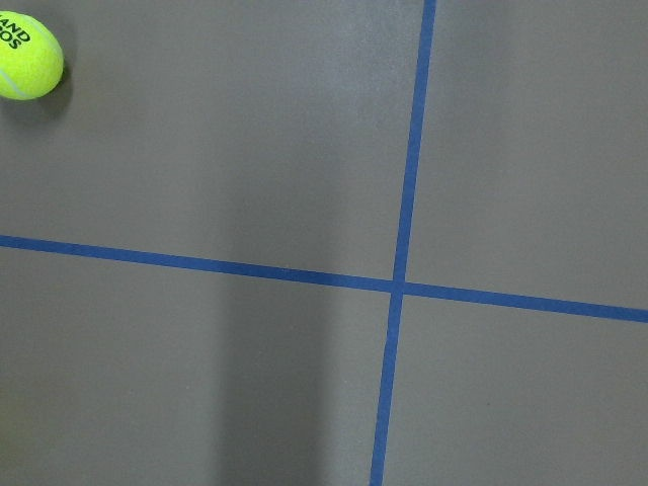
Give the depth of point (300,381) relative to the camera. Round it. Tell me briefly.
Somewhere near 39 centimeters.
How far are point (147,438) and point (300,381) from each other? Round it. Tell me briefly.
Somewhere around 14 centimeters.
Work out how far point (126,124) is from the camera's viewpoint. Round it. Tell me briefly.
41 centimeters.
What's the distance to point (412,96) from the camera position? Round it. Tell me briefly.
Close to 39 centimeters.
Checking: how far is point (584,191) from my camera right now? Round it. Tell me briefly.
Somewhere near 38 centimeters.
